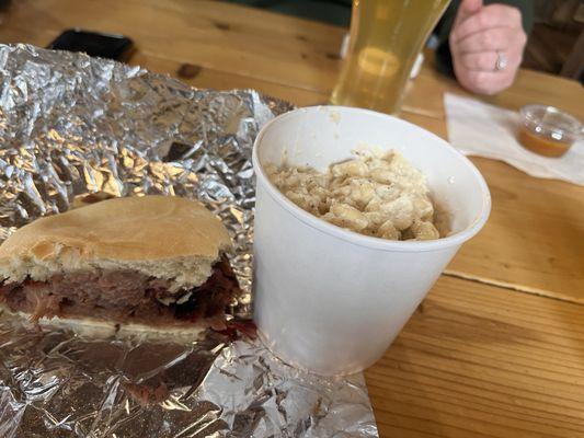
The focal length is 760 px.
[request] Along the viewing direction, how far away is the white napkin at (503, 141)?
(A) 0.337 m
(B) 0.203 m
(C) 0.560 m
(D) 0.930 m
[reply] (C)
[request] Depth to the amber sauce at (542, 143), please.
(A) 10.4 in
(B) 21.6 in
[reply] (B)
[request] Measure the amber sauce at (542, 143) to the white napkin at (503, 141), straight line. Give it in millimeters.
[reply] 28 mm.
